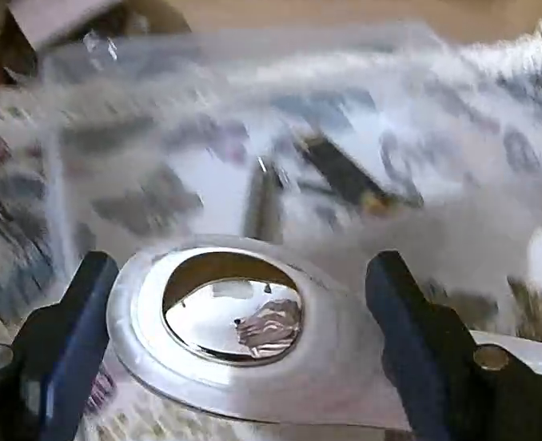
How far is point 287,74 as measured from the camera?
0.370 m

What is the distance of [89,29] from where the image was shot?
290 millimetres

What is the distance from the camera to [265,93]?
35.5 cm

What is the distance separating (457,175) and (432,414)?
0.271 metres

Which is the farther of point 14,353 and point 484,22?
point 484,22

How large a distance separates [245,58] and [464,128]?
18.0cm

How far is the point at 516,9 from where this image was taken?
0.470 metres

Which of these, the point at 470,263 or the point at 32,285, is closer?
the point at 32,285

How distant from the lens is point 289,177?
0.300 meters

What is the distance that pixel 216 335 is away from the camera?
9.9 cm

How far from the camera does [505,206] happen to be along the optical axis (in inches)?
12.08

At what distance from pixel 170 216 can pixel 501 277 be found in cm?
19.3

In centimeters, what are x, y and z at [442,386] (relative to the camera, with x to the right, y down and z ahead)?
(2.9, 2.9, 7.7)

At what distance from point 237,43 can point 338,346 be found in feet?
0.730

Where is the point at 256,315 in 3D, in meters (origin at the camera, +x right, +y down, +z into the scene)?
(-0.003, 0.020, 0.104)

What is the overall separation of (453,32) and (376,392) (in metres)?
0.491

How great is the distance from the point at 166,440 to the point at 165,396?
104 millimetres

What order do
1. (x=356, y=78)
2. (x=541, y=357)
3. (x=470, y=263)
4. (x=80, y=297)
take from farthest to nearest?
(x=356, y=78), (x=470, y=263), (x=541, y=357), (x=80, y=297)

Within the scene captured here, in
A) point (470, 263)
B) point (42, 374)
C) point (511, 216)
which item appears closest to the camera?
point (42, 374)

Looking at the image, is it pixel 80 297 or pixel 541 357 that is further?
pixel 541 357

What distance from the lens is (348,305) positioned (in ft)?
0.363

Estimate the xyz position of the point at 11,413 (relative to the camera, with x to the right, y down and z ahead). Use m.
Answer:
(-0.042, 0.034, 0.069)

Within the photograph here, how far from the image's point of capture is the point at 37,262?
0.226 m
